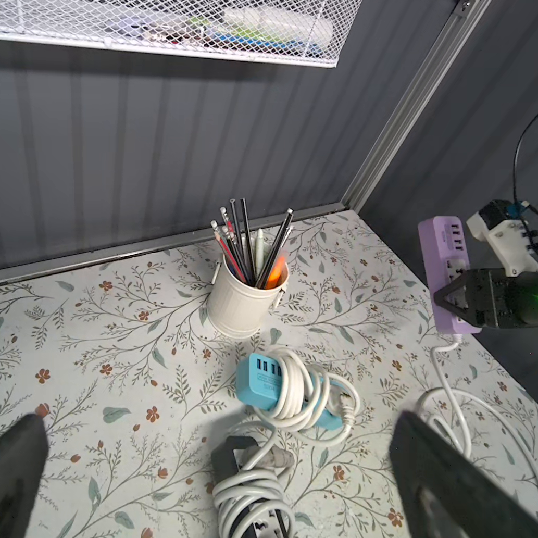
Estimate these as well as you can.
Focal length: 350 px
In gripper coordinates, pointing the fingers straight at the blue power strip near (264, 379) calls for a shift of 5.8 cm to the right and 25.7 cm down.
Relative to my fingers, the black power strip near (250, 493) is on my right.
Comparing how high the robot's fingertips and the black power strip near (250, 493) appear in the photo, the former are higher.
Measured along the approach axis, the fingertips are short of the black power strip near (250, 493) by 13.4 cm.
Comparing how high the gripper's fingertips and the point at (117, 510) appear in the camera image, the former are higher.
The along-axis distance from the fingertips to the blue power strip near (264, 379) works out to 24.4 cm.
